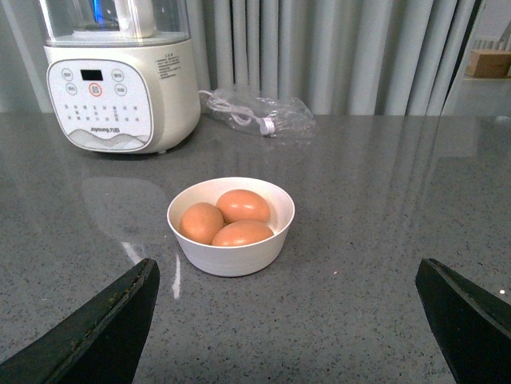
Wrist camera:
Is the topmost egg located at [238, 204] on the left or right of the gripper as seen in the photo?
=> left
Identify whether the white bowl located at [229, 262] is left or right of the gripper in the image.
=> left
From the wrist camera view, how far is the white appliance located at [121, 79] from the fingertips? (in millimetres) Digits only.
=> 421
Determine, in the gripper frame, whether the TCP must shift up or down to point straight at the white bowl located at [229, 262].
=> down
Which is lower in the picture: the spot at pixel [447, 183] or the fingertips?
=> the fingertips
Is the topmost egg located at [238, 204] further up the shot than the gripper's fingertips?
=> yes
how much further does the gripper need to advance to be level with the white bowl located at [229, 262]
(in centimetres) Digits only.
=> 12.5
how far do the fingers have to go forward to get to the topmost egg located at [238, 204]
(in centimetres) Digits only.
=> 19.6
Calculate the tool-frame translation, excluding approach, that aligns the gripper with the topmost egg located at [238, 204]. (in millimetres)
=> left: 26, down: 97
